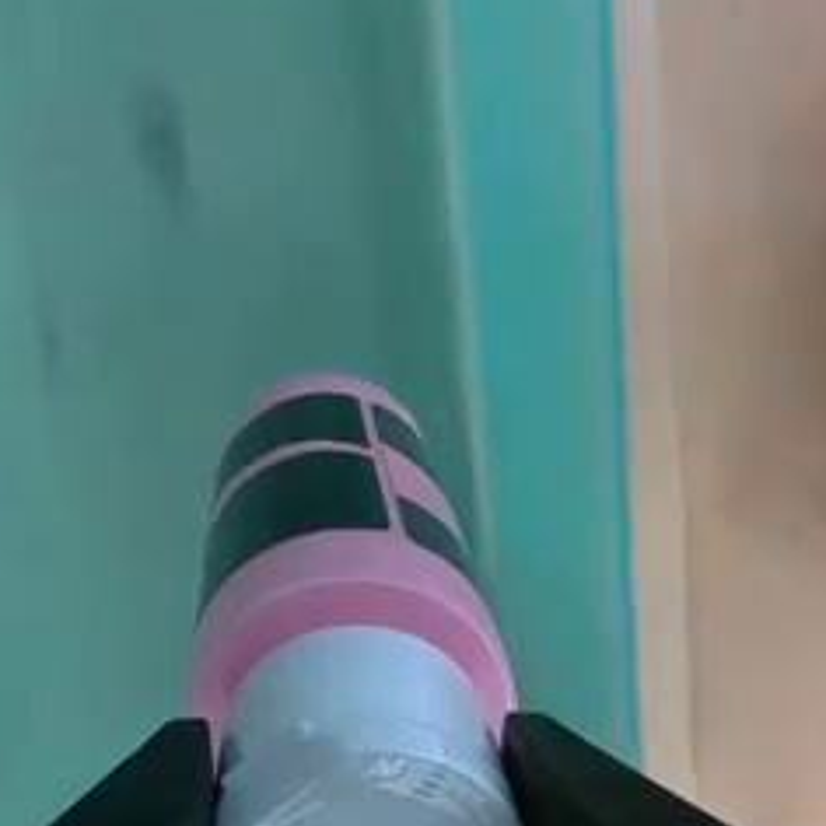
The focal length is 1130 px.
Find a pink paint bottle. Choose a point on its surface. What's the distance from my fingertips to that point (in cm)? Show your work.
Where the fingertips would meet: pixel (379, 776), depth ≈ 10.9 cm
Pink paint bottle: pixel (351, 677), depth ≈ 9.7 cm
Ahead = object depth - fingertip depth = 9.7 - 10.9 = -1.2 cm
Right of the fingertips ≈ -0.3 cm
Down from the fingertips ≈ -1.0 cm
Total distance = √(ahead² + right² + down²) = √((-1.2)² + (-0.3)² + (-1.0)²) = 1.6 cm
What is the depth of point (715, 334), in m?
0.225
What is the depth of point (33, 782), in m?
0.244
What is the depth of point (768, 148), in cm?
21.5
